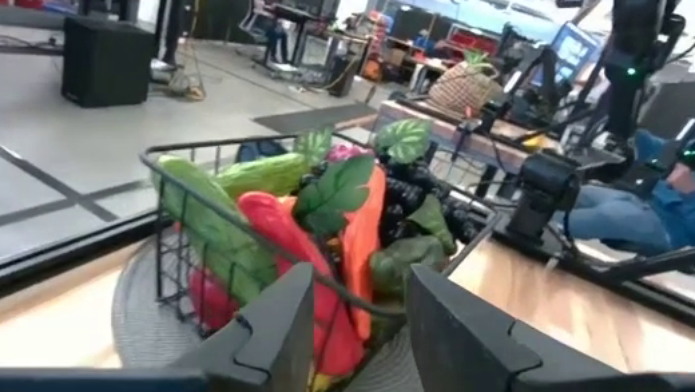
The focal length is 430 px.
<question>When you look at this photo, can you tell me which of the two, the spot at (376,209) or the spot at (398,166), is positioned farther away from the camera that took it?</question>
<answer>My answer is the spot at (398,166).</answer>
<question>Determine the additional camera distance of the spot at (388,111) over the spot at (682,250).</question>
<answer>It's 1120mm deeper.</answer>
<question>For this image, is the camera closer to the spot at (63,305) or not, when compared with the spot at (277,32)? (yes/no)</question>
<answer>Yes.</answer>
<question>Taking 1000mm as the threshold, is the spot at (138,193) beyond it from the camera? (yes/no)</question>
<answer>Yes.</answer>
